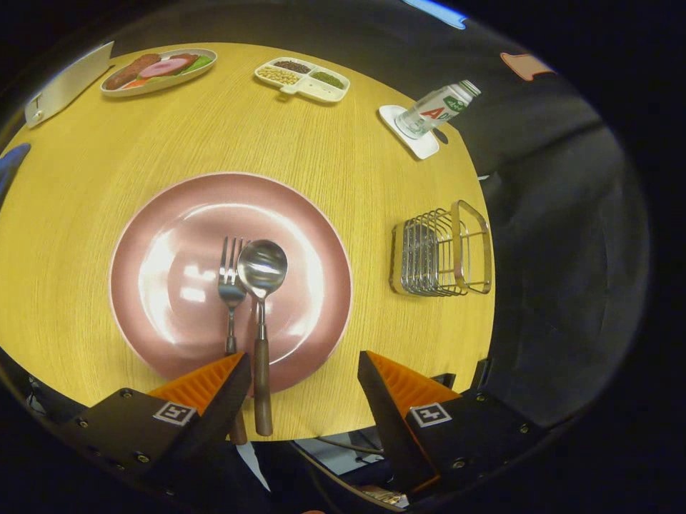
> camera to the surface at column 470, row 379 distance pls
I'd estimate 35.6 centimetres.
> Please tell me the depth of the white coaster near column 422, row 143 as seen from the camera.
Approximately 40.2 centimetres.
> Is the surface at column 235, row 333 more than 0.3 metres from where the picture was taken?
No.
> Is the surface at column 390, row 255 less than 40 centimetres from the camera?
Yes.
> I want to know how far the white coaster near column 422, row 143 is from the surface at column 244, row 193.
About 38.4 centimetres.
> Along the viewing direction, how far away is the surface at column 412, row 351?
28.0 centimetres or so.
